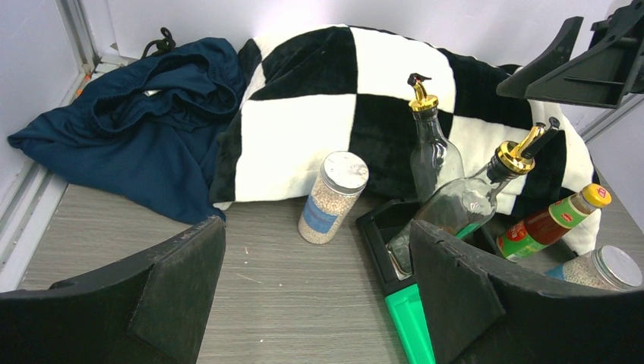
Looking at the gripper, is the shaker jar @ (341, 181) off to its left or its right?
Right, I think.

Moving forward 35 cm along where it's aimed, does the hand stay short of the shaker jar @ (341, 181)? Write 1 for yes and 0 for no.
0

